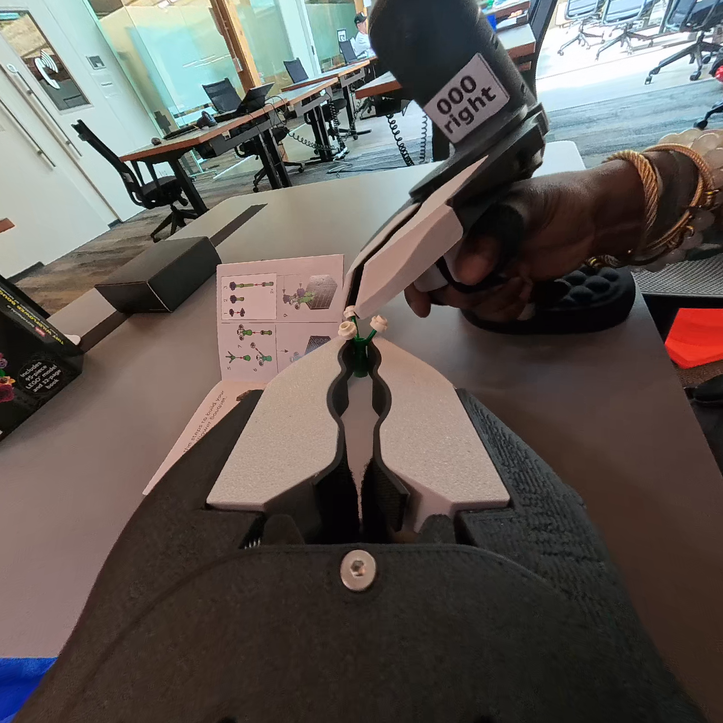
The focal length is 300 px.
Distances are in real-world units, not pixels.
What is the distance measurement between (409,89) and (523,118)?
7.2 centimetres

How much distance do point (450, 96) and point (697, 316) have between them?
1216 millimetres

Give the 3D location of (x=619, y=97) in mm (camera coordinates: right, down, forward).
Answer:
(2495, -2553, 2936)

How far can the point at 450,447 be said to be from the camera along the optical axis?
0.075 metres

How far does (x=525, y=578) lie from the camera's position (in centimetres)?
4.8

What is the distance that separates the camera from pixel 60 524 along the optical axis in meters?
0.208

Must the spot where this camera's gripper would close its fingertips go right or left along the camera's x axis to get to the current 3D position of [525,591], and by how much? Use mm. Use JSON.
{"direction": "right", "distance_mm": 26}

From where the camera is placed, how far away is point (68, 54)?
3.578m

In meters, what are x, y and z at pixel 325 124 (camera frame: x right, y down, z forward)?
(-0.447, -2.919, 3.735)

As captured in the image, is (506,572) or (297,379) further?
(297,379)

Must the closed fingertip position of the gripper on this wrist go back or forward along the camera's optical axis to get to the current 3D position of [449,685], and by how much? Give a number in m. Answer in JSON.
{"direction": "back", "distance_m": 0.105}

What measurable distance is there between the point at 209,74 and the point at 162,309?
6121 millimetres

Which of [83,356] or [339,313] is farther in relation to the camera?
[83,356]

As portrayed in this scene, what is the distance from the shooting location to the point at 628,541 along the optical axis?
135mm

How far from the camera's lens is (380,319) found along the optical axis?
0.123m

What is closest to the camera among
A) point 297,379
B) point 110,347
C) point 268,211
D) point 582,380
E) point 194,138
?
point 297,379

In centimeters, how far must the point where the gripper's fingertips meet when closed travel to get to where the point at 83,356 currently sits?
40.5

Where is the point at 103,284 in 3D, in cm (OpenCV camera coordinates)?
(-33.3, -10.0, 39.1)

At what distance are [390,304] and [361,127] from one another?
602.7 centimetres

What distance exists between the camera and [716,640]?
11.0cm

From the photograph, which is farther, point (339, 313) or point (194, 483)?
point (339, 313)

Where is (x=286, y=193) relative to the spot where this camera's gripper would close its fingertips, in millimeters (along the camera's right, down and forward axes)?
(-167, -366, 535)

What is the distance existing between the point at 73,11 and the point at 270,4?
2.791 metres

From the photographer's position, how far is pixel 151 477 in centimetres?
21.9

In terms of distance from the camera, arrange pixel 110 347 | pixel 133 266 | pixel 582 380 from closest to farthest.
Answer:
1. pixel 582 380
2. pixel 110 347
3. pixel 133 266

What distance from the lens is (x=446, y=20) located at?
5.72 inches

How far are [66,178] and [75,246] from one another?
0.770m
